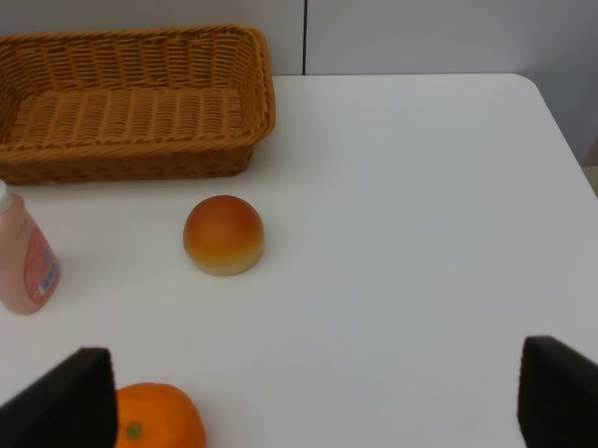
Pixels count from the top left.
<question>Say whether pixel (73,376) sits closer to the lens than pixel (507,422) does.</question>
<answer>yep</answer>
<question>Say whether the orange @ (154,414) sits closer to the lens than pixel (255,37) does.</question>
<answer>yep</answer>
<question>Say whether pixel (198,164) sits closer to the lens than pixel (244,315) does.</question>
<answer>nope</answer>
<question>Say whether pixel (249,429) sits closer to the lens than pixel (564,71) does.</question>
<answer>yep</answer>
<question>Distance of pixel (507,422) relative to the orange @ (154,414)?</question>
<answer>about 9.0 inches</answer>
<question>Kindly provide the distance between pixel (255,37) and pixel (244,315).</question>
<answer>about 12.0 inches</answer>
